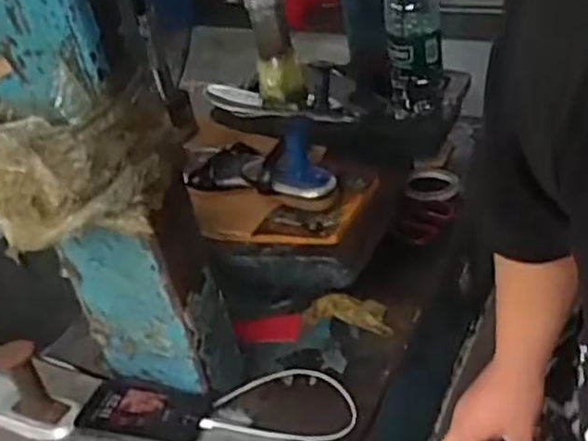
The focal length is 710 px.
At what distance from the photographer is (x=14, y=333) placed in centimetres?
260.7

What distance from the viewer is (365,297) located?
42.15 inches

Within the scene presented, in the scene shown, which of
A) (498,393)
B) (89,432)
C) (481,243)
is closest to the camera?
(498,393)

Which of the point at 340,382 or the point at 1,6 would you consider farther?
the point at 340,382

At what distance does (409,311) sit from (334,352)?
0.122m

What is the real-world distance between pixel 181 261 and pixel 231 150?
277 mm

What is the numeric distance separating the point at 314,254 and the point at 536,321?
0.373m

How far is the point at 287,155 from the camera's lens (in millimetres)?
932

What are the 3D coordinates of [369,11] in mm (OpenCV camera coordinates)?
(162, -432, 1474)

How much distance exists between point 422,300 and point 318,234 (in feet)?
0.980

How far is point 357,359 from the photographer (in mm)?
942

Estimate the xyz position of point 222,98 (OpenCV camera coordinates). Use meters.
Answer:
(-0.118, -0.213, 1.285)

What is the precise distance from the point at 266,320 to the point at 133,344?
0.670ft

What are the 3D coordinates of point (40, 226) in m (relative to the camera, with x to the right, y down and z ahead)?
(-0.228, 0.006, 0.697)

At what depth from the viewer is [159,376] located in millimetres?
894

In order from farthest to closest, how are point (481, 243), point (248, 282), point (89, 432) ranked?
point (481, 243), point (248, 282), point (89, 432)

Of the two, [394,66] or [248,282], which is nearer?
[248,282]

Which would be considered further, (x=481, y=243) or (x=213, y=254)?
(x=481, y=243)

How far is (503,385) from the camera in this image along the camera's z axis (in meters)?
0.596

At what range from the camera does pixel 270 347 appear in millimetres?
965

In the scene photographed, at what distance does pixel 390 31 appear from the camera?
115.4 centimetres

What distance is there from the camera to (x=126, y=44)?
2.203 feet

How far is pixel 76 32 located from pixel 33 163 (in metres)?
0.118
